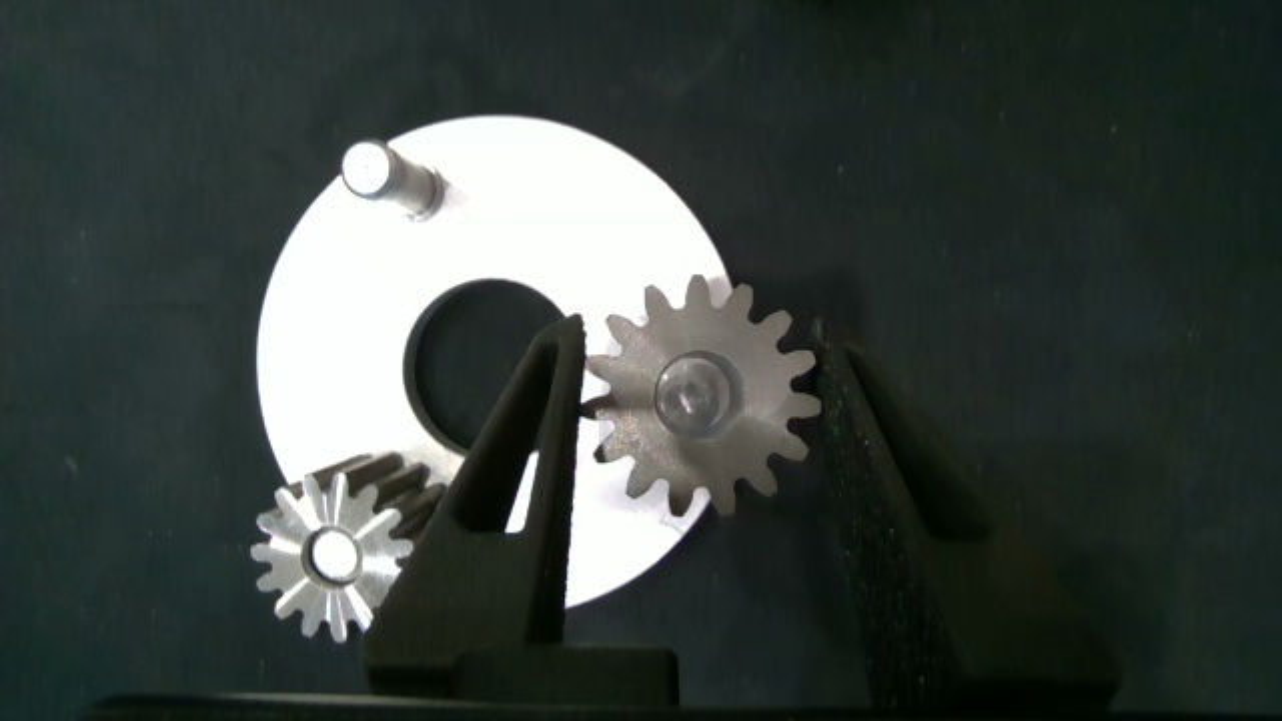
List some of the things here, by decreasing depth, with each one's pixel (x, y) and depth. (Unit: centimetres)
1. silver metal disc: [561, 213]; 17.3 cm
2. metal gear: [337, 541]; 15.3 cm
3. metal gear: [700, 395]; 11.5 cm

